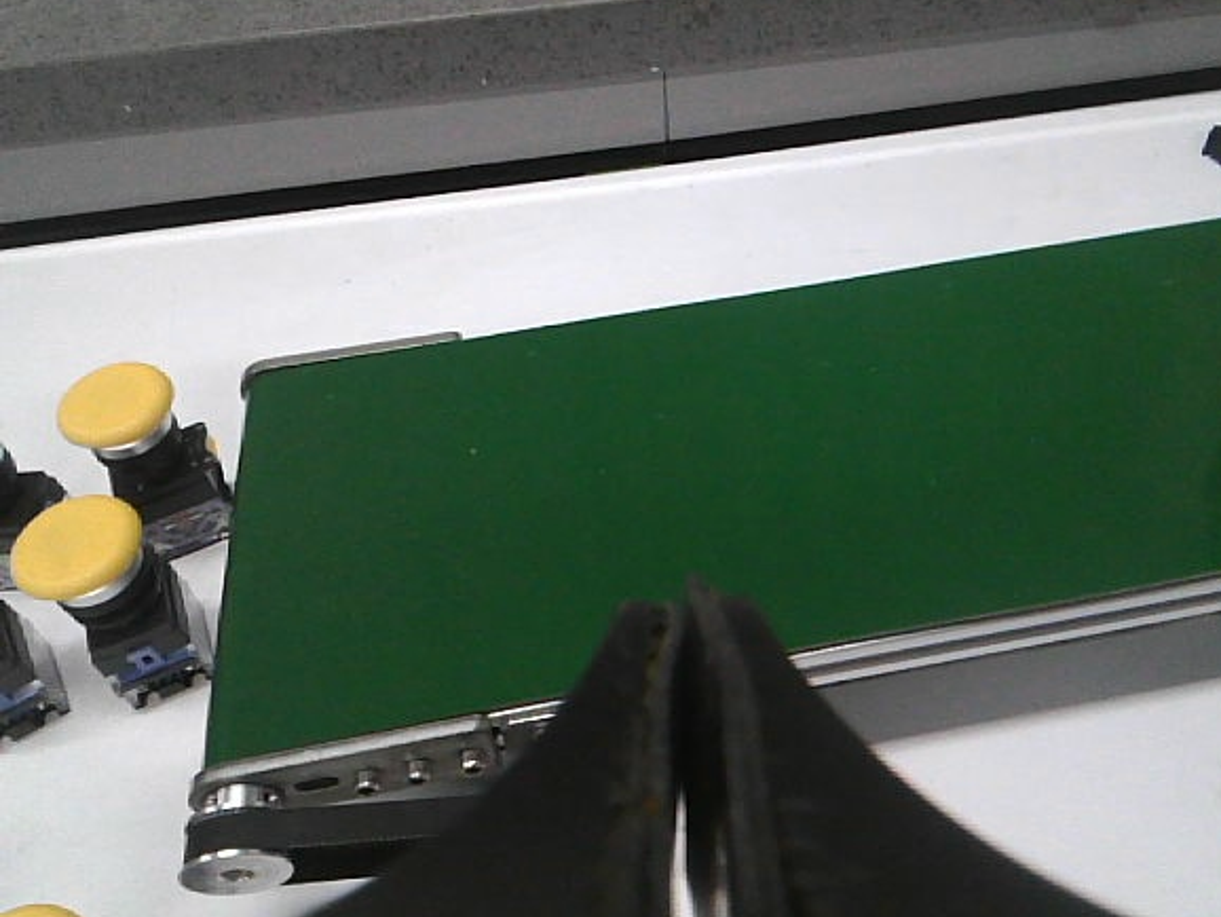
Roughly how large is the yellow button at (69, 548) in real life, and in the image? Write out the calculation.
Physical size ≈ 3.8 cm
Edges: (13, 548), (140, 548)
Apparent size = 140 - 13 = 127 px
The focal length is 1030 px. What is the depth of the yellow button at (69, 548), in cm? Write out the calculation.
Depth = focal length * physical size / apparent size = 1030 * 3.8 / 127 = 30.8 cm
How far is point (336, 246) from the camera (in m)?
0.528
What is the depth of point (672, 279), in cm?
50.4
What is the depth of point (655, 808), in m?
0.075
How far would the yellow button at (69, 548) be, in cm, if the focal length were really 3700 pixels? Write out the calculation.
Depth = focal length * physical size / apparent size = 3700 * 3.8 / 127 = 110.7 cm
